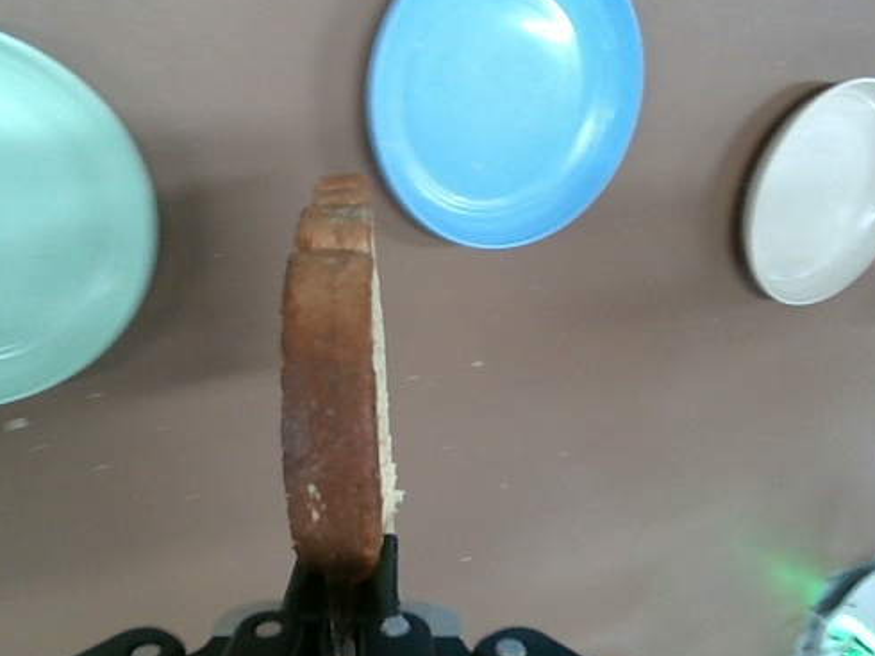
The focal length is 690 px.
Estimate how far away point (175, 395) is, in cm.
44.4
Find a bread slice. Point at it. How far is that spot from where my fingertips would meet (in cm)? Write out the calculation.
Where the fingertips would meet: pixel (348, 573), depth: about 16.4 cm
Bread slice: pixel (340, 474), depth: about 12.8 cm
Ahead = object depth - fingertip depth = 12.8 - 16.4 = -3.6 cm
Right of the fingertips: about 0.1 cm
Down from the fingertips: about -3.2 cm
Straight-line distance = sqrt(ahead^2 + right^2 + down^2) = sqrt((-3.6)^2 + 0.1^2 + (-3.2)^2) = 4.8 cm
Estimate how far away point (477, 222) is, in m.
0.472
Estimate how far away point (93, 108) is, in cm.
34.6
